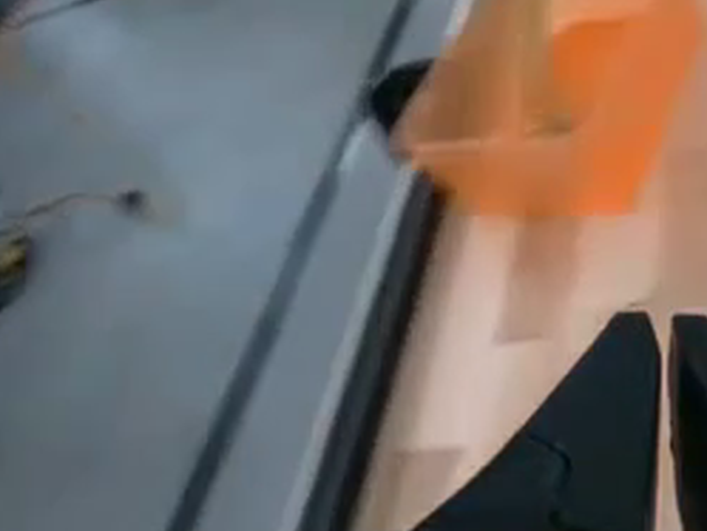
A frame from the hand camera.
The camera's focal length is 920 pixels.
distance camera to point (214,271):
230 cm
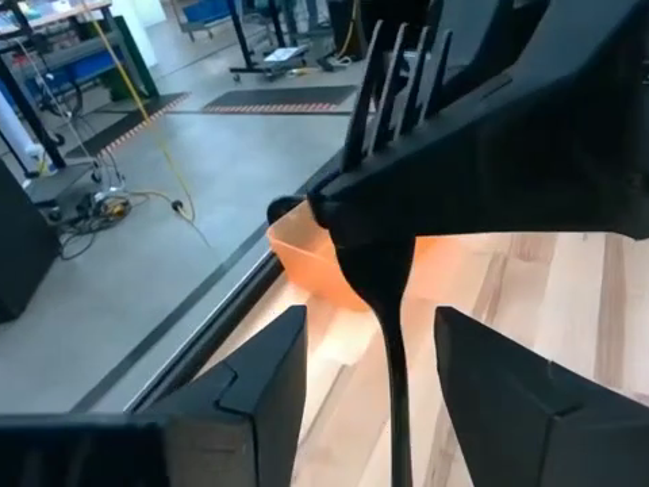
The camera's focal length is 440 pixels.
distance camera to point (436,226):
10 cm
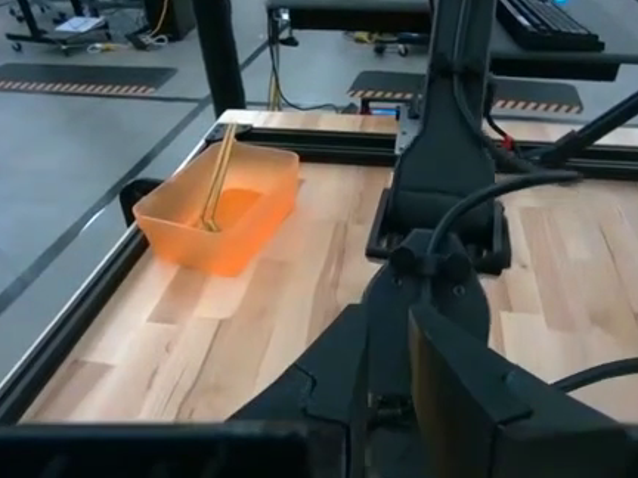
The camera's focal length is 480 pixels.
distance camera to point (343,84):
320 cm
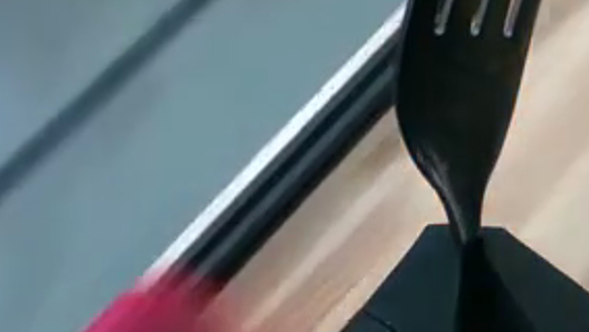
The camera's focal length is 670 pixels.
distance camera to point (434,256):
9 cm
